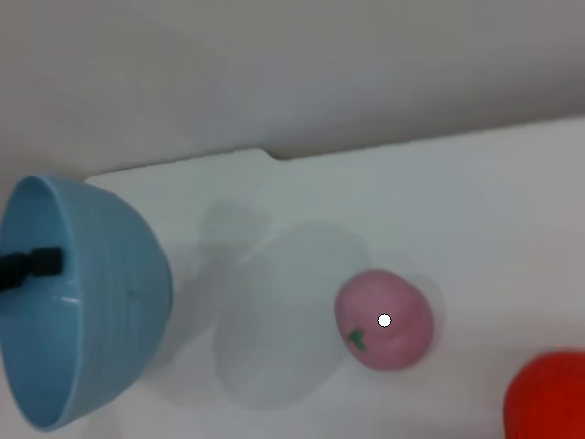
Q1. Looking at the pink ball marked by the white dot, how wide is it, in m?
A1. 0.057 m

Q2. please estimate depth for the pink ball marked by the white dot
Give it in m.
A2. 0.323 m

